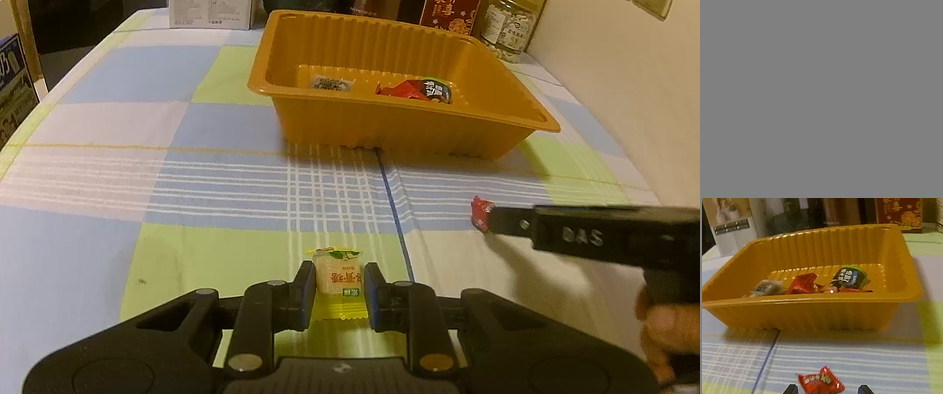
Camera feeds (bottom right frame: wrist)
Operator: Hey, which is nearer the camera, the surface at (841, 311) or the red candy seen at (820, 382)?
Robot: the red candy seen at (820, 382)
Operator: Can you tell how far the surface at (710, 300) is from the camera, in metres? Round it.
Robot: about 0.27m
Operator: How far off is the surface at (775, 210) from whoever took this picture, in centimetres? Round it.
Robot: about 47cm
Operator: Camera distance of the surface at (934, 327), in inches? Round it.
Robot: about 9in
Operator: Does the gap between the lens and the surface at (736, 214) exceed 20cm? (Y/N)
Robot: Y
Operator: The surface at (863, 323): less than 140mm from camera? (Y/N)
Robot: N
